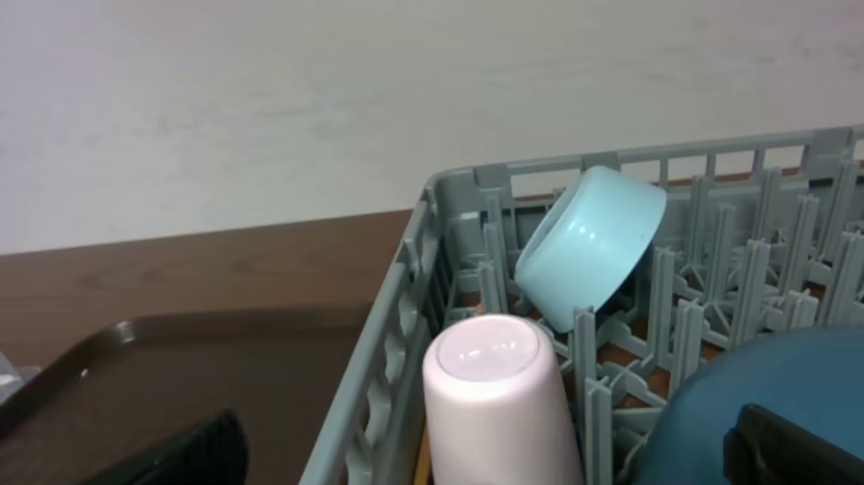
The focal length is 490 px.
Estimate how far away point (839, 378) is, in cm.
17.4
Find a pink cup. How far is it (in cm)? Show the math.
Position in the image: (505, 458)
Edge pixels: (430, 439), (570, 420)
Apparent size = √((570 - 430)² + (439 - 420)²) = 141 px
True size ≈ 6.1 cm
Distance = focal length · true size / apparent size = 490 · 6.1 / 141 = 21.2 cm
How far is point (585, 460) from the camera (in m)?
0.246
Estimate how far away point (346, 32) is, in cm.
53.1
